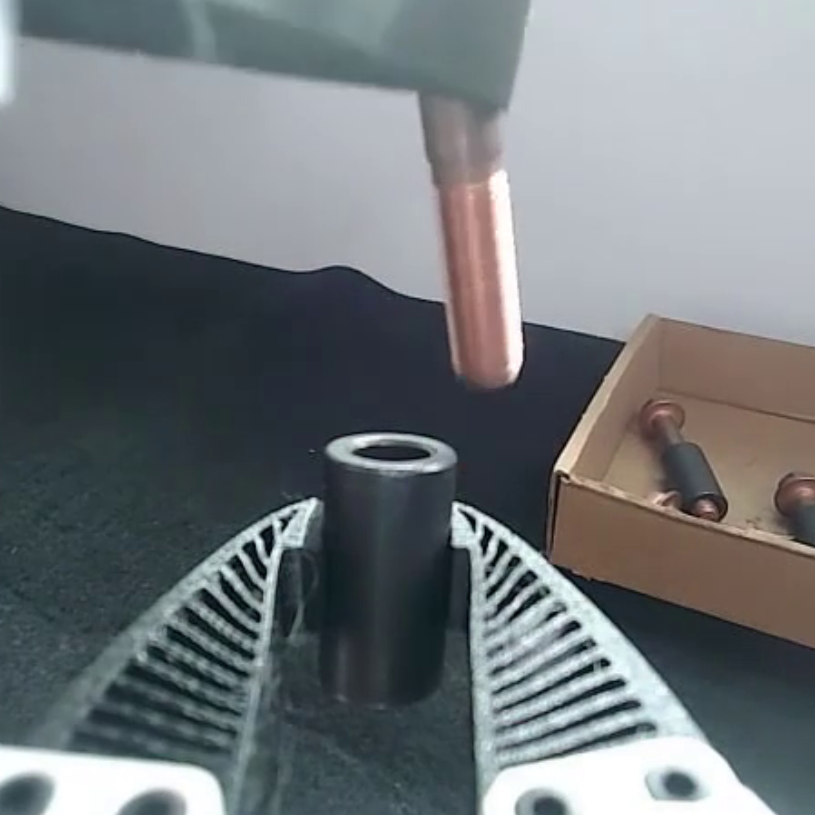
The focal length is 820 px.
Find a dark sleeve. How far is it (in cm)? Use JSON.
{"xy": [387, 589], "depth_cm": 11.8}
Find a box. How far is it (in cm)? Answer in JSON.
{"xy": [736, 570], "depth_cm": 26.5}
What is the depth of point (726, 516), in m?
0.317
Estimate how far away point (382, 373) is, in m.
0.437
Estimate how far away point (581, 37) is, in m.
0.393
